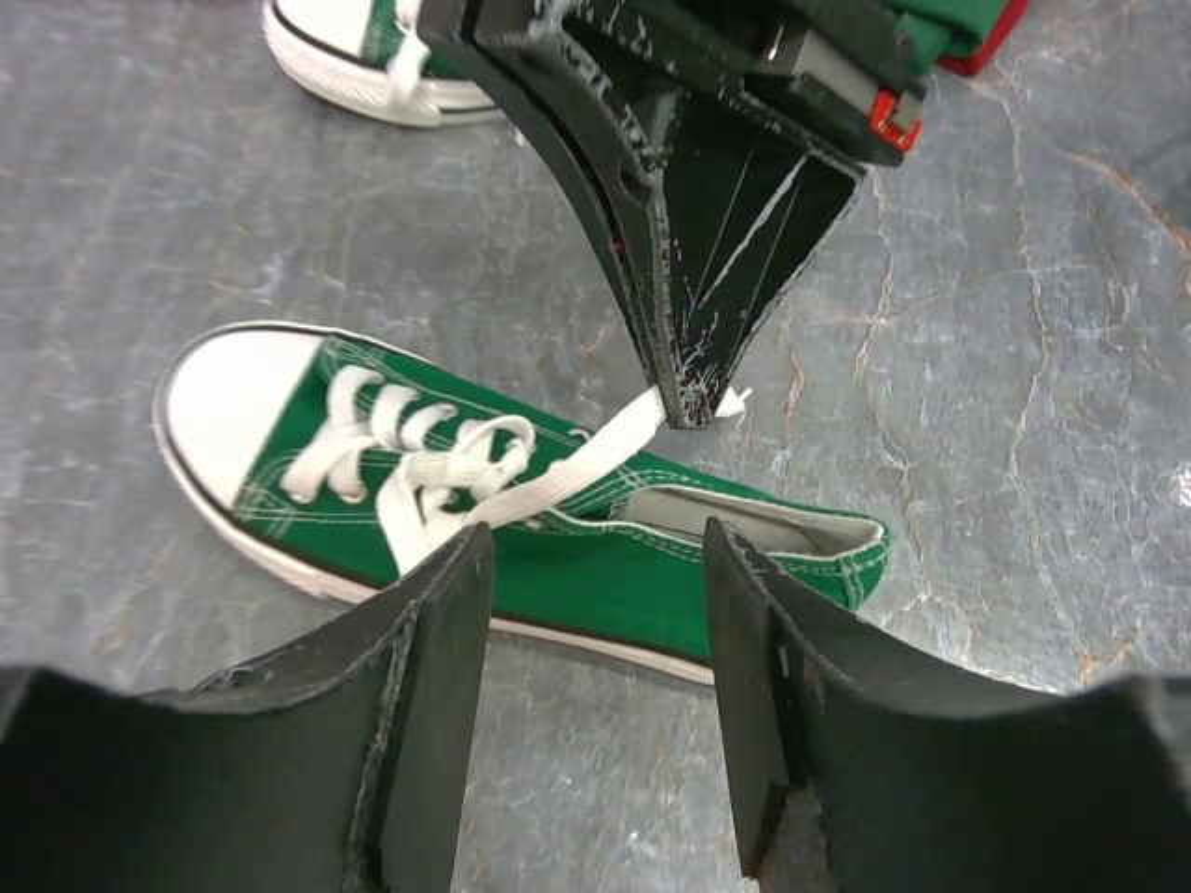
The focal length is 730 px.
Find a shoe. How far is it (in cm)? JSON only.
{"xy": [332, 454], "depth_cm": 23.3}
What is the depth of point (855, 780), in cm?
6.1
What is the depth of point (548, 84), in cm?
13.7
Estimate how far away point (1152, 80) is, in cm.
38.5
